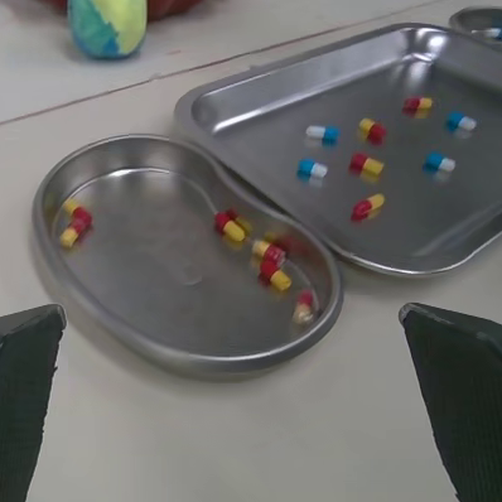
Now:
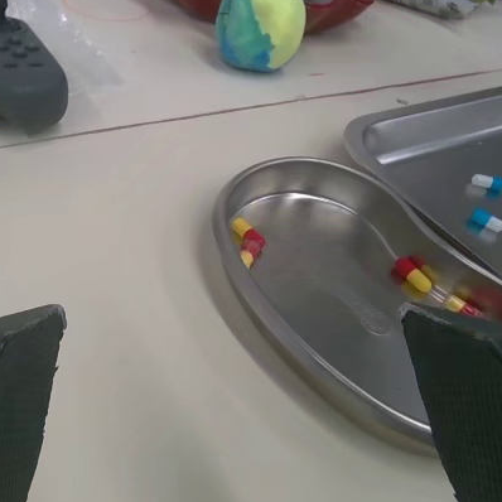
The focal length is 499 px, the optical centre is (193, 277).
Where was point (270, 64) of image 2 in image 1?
[121, 50]
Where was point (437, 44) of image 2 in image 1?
[301, 6]
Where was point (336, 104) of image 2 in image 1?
[187, 78]
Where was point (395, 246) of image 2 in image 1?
[215, 203]
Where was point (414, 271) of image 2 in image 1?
[228, 223]
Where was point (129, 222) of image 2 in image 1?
out of view
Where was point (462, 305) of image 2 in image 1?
[267, 247]
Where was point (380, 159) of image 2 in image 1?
[213, 125]
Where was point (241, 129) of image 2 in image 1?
[89, 116]
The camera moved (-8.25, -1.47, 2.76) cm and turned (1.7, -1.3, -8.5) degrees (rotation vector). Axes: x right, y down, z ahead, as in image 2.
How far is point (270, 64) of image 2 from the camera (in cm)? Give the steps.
In image 1: (121, 50)
Lens distortion: small
Without the rotation = (121, 50) rotated by (-1.7, 1.3, 8.5) degrees = (166, 61)
Parallax in x = 166 − 270 = -104 px
Pixels from centre = 166 − 193 = -27 px
Depth = (focal length × move right − pixels from centre × move ahead) ÷ parallax = (499 × (-8.25) − (-27) × 2.76) ÷ (-104) = (-4116.75 − (-74.52)) ÷ (-104) = -4042.23 ÷ (-104) = 38.9 cm
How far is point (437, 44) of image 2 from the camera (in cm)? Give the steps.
In image 1: (301, 6)
Lens distortion: small
Without the rotation = (301, 6) rotated by (-1.7, 1.3, 8.5) degrees = (349, 43)
Parallax in x = 349 − 437 = -88 px
Pixels from centre = 349 − 193 = 156 px
Depth = (focal length × move right − pixels from centre × move ahead) ÷ parallax = (499 × (-8.25) − 156 × 2.76) ÷ (-88) = (-4116.75 − 430.56) ÷ (-88) = -4547.31 ÷ (-88) = 51.7 cm
